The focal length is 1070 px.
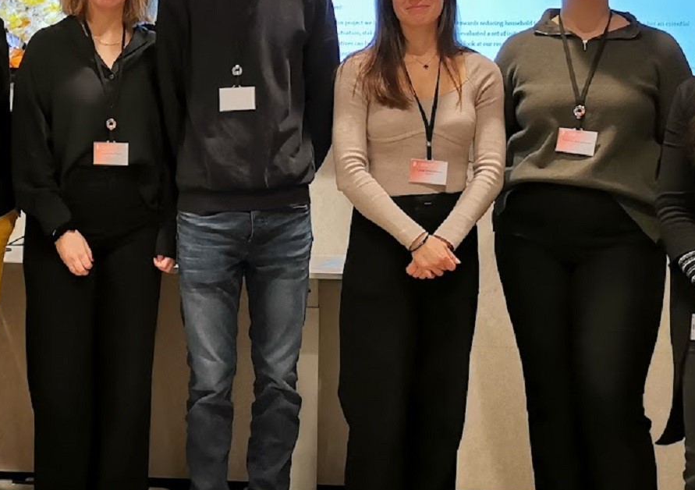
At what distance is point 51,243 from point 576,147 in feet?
4.36

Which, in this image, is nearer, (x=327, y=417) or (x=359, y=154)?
(x=359, y=154)

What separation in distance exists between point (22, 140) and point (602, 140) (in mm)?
1452

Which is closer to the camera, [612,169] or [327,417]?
[612,169]

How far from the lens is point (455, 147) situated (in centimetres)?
261

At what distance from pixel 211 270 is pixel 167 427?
115cm

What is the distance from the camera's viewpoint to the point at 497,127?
8.63 feet

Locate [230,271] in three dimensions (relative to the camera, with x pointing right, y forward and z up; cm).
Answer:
(-30, 272, -7)

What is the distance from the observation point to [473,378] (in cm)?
358

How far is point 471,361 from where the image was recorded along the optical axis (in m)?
3.59

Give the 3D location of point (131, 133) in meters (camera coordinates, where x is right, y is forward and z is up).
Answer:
(-0.55, 2.70, 0.29)

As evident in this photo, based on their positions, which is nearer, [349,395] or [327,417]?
[349,395]

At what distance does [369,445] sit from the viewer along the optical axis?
8.71 ft

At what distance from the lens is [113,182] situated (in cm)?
269

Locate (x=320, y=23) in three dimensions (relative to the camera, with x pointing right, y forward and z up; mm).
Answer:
(-70, 2733, 568)

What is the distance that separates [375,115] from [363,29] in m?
0.92

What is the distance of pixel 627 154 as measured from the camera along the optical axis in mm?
2593

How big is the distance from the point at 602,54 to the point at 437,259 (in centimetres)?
65

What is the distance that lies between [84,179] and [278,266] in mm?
542

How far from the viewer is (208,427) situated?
2750 mm

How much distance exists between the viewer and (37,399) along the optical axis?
2735 millimetres
